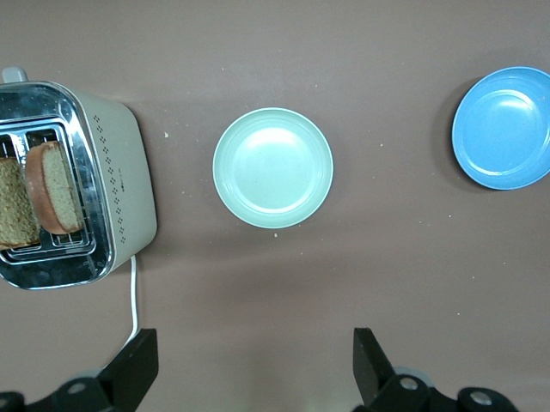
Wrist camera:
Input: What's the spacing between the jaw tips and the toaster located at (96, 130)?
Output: 36.3 cm
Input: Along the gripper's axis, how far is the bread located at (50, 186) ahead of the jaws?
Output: 19.9 cm
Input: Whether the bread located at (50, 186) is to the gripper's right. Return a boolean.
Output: false
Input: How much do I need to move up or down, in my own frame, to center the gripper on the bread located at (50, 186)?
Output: up by 7.0 cm
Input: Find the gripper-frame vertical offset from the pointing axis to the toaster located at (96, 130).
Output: up by 13.8 cm
